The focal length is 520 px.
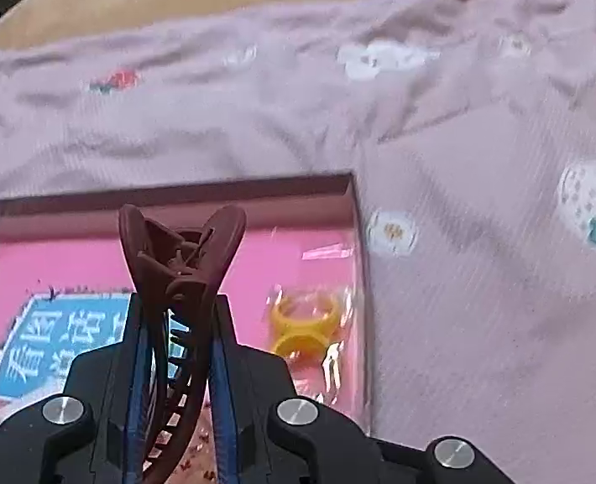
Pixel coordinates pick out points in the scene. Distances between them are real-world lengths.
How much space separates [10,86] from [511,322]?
615 mm

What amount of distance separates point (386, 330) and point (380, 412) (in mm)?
49

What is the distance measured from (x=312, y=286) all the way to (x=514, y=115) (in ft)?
0.70

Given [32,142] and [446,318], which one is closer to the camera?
[446,318]

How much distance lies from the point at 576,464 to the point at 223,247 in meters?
0.20

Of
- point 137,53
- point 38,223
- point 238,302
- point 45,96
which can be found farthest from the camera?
point 137,53

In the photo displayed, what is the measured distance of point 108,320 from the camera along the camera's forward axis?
29.8cm

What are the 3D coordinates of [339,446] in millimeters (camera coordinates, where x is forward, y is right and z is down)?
(75, 8, 31)

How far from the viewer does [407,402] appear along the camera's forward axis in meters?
0.24

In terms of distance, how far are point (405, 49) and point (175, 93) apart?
0.23 metres

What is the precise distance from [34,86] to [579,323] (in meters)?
0.60

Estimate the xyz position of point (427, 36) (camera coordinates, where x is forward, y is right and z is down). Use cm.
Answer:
(47.9, 13.8, -19.9)

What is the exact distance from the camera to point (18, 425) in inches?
2.70

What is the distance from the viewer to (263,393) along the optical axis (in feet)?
0.30

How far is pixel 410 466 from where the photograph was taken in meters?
0.08

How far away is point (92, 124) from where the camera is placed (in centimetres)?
45.0

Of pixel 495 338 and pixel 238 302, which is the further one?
pixel 238 302

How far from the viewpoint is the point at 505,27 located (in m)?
0.48

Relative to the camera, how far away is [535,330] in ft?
0.81

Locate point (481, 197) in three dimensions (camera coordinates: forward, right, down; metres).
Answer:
(0.314, 0.118, -0.025)

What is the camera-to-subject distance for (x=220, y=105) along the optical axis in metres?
0.44

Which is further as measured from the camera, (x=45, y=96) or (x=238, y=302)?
(x=45, y=96)

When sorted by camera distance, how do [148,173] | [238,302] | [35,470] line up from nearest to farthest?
1. [35,470]
2. [238,302]
3. [148,173]
